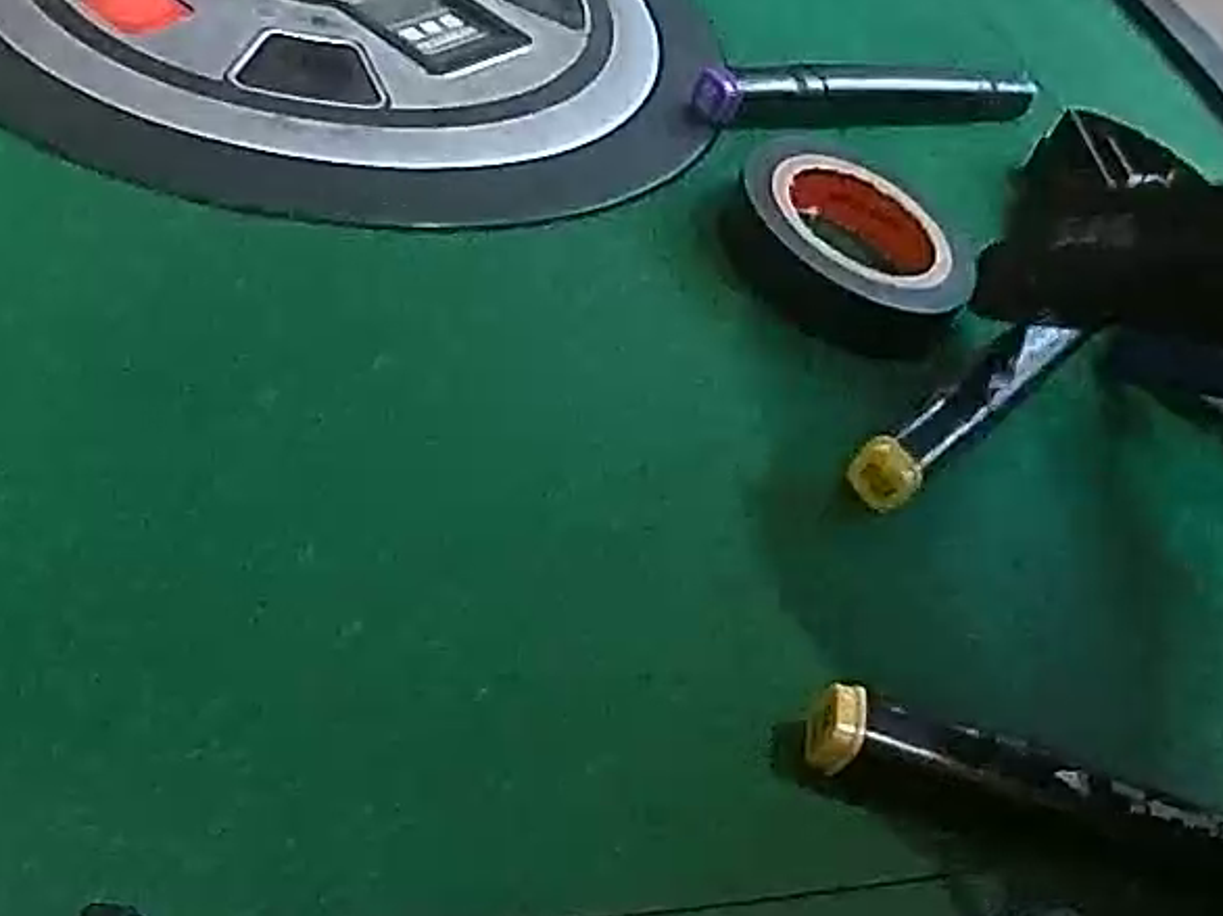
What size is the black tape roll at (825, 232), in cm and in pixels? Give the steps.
Physical size ≈ 5.7 cm
Edges: (738, 186), (953, 319)
Size in the image = √((953 − 738)² + (319 − 186)²) = 253 px
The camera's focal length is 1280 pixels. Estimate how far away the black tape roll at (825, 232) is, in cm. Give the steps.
Distance from the camera = focal length × physical size / size in the image = 1280 × 5.7 / 253 = 28.8 cm
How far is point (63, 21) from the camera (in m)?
0.261
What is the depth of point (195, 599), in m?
0.187
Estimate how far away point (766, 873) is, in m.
0.193
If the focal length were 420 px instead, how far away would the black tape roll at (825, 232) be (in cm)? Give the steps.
Distance from the camera = focal length × physical size / size in the image = 420 × 5.7 / 253 = 9.5 cm
